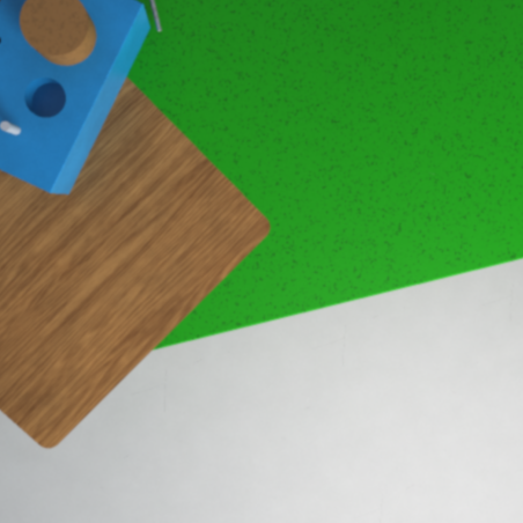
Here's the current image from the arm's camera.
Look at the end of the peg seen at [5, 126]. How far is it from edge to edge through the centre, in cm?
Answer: 0.7
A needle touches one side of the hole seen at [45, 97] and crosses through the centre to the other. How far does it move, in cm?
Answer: 2.9
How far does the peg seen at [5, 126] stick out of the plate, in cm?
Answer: 2.5
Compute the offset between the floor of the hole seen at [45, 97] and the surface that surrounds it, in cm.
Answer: 2.0
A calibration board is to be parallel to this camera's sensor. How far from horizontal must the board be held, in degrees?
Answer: 8
